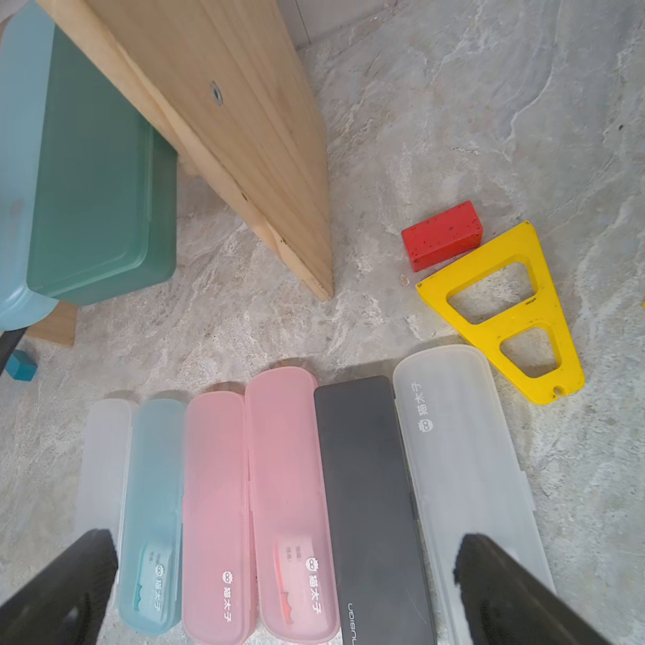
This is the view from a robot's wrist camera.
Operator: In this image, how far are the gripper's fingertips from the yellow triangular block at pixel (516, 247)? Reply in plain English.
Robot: Distance is 30.1 cm.
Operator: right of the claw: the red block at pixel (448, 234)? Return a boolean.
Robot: true
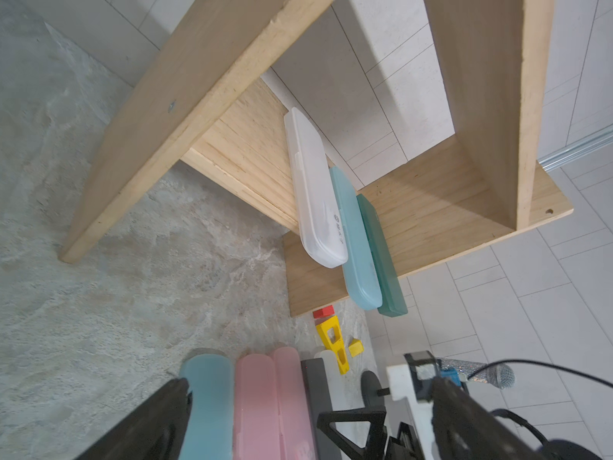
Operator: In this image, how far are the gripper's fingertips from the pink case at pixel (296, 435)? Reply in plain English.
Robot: Distance is 40.9 cm.
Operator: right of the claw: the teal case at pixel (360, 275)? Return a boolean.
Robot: true
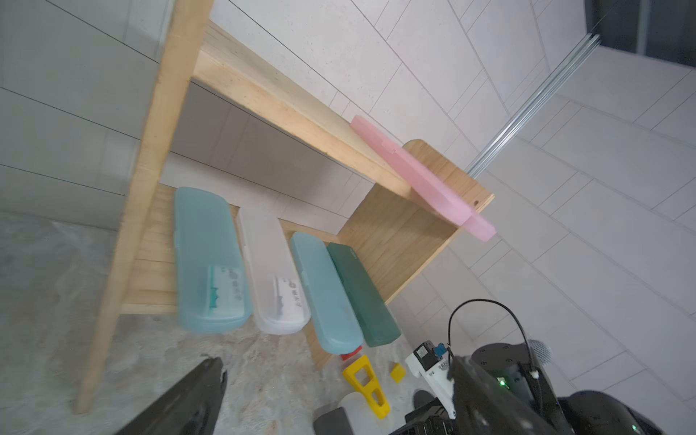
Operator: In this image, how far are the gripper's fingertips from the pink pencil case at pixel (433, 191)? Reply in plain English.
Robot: Distance is 20.1 cm.
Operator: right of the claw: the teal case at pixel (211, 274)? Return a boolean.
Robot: false
